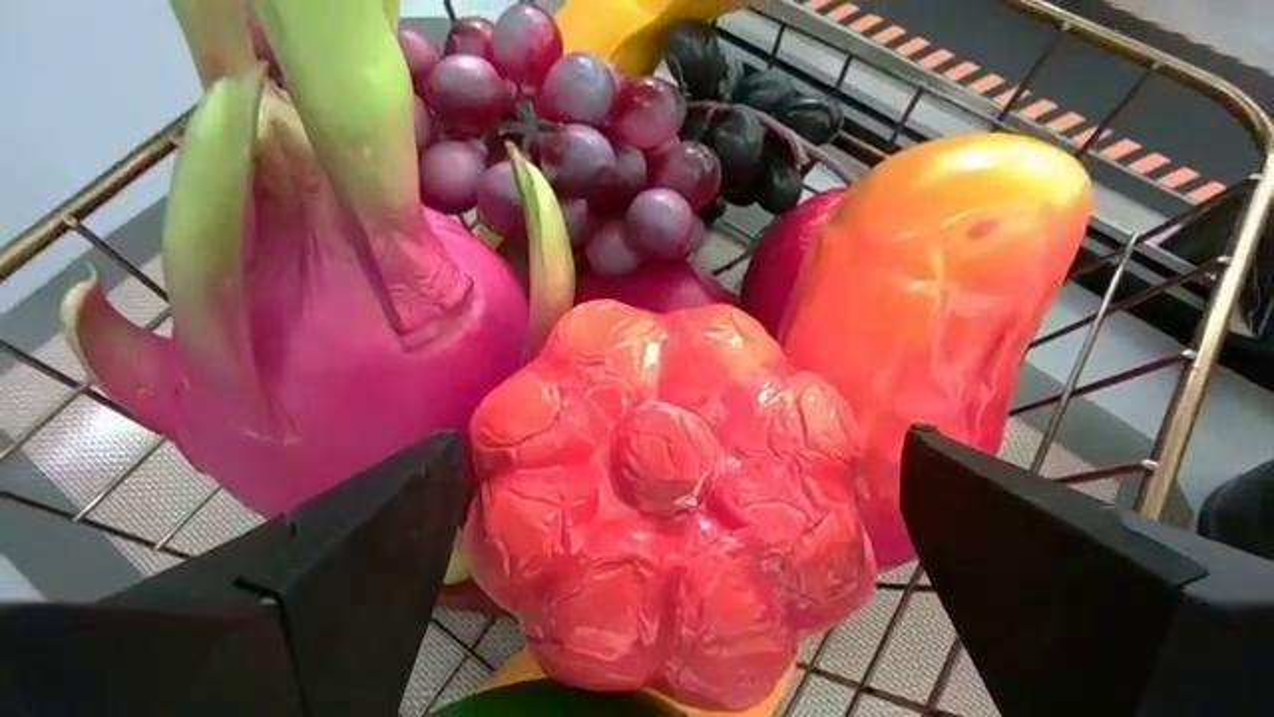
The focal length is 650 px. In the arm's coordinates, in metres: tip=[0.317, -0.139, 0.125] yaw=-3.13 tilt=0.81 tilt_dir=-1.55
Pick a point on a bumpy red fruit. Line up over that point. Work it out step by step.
Bumpy red fruit: at (667, 500)
Spot straight below the gripper: (696, 463)
Error right in the picture ~ -0.005 m
Error up in the picture ~ -0.007 m
Picture right, in the arm's axes = (cos(yaw), sin(yaw)) = (cos(-3.13), sin(-3.13)) = (-1.000, -0.012)
Picture up, in the arm's axes = (-sin(yaw), cos(yaw)) = (0.012, -1.000)
Move = error right * picture right + error up * picture up = -0.005 * (-1.000, -0.012) + (-0.007) * (0.012, -1.000) = (0.005, 0.007) m
Target = tip + move = (0.317, -0.139) + (0.005, 0.007) = (0.322, -0.132) m
Distance to move = sqrt(0.005**2 + 0.007**2) = 0.009 m
Lined up already (within 0.02 m)? 0.009 < 0.02, so yes
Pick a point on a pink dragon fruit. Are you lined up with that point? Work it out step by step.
Pink dragon fruit: at (301, 339)
Spot straight below the gripper: (696, 463)
Error right in the picture ~ -0.072 m
Error up in the picture ~ 0.024 m
Picture right, in the arm's axes = (cos(yaw), sin(yaw)) = (cos(-3.13), sin(-3.13)) = (-1.000, -0.012)
Picture up, in the arm's axes = (-sin(yaw), cos(yaw)) = (0.012, -1.000)
Move = error right * picture right + error up * picture up = -0.072 * (-1.000, -0.012) + 0.024 * (0.012, -1.000) = (0.072, -0.023) m
Target = tip + move = (0.317, -0.139) + (0.072, -0.023) = (0.389, -0.162) m
Distance to move = sqrt(0.072**2 + (-0.023)**2) = 0.076 m
Lined up (within 0.02 m)? 0.076 >= 0.02, so no
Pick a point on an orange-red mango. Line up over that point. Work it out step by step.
Orange-red mango: at (936, 299)
Spot straight below the gripper: (696, 463)
Error right in the picture ~ 0.048 m
Error up in the picture ~ 0.032 m
Picture right, in the arm's axes = (cos(yaw), sin(yaw)) = (cos(-3.13), sin(-3.13)) = (-1.000, -0.012)
Picture up, in the arm's axes = (-sin(yaw), cos(yaw)) = (0.012, -1.000)
Move = error right * picture right + error up * picture up = 0.048 * (-1.000, -0.012) + 0.032 * (0.012, -1.000) = (-0.048, -0.033) m
Target = tip + move = (0.317, -0.139) + (-0.048, -0.033) = (0.269, -0.172) m
Distance to move = sqrt((-0.048)**2 + (-0.033)**2) = 0.058 m
Lined up already (within 0.02 m)? 0.058 >= 0.02, so no
